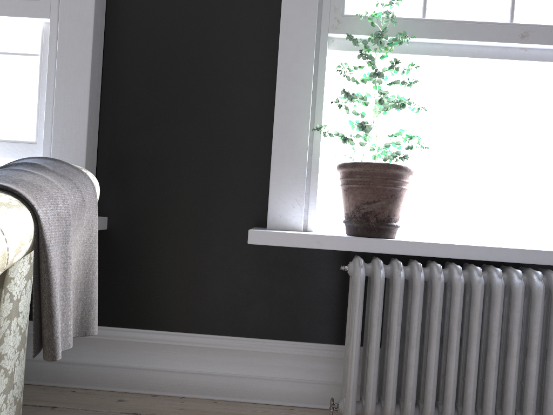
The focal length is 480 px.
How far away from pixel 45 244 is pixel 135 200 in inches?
53.4

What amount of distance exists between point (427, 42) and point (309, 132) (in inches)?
29.3

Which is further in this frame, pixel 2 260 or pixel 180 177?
pixel 180 177

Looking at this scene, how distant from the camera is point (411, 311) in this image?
84.0 inches

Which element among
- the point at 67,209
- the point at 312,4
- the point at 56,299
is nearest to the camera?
the point at 56,299

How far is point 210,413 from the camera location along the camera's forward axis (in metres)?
2.33

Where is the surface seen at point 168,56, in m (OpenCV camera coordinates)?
(-0.57, -0.84, 2.52)

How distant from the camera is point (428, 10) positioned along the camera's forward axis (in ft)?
7.81

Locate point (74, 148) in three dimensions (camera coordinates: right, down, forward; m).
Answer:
(-1.02, -0.35, 2.41)

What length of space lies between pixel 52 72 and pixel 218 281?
4.48ft

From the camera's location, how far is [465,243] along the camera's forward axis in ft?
7.54

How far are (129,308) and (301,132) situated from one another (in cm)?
129

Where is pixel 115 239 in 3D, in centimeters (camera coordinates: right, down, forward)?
(-86, 12, 255)

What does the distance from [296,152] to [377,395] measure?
1313 millimetres

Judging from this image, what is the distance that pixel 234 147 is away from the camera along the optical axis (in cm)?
251

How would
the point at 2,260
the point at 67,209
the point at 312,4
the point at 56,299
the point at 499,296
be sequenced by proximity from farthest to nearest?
the point at 312,4
the point at 499,296
the point at 67,209
the point at 56,299
the point at 2,260

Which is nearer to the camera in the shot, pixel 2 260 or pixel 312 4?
pixel 2 260

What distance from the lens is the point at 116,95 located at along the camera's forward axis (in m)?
2.53

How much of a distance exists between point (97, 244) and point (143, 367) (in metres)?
1.19

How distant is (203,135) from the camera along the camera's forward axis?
252cm

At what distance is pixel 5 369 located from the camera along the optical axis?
1.49 meters

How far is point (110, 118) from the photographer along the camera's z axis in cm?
254

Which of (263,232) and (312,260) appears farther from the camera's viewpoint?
(312,260)
